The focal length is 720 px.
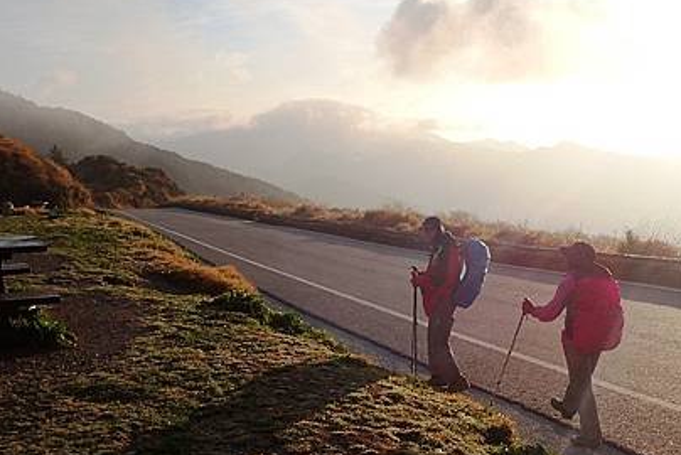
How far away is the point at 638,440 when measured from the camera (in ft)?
18.2

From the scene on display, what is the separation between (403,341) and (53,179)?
1934 inches

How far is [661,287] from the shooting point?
1343 cm

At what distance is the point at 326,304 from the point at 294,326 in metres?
3.10

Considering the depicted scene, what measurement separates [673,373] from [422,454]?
13.5ft

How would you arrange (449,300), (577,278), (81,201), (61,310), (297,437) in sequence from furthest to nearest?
(81,201) > (61,310) > (449,300) > (577,278) > (297,437)

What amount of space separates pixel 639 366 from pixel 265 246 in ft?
45.3

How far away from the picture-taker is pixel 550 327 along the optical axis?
960 centimetres

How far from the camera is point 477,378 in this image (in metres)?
7.34

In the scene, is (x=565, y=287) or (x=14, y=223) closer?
(x=565, y=287)

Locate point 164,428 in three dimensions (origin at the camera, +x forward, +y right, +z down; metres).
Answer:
(4.74, -1.17, 1.34)

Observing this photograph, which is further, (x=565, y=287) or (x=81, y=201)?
(x=81, y=201)

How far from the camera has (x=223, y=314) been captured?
28.0ft

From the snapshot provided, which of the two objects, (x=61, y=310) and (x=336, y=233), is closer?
(x=61, y=310)

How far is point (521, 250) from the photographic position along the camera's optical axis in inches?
687

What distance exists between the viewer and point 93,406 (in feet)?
16.8

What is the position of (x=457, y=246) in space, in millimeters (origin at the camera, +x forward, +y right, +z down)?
(6830, 1120, 188)

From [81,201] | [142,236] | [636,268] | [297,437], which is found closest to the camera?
[297,437]

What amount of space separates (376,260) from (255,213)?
1891 centimetres

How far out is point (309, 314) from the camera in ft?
35.5

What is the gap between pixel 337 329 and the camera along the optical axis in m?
9.74

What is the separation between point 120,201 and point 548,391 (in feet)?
203

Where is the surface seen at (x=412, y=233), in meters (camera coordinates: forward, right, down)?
(22.69, 2.27, 0.20)
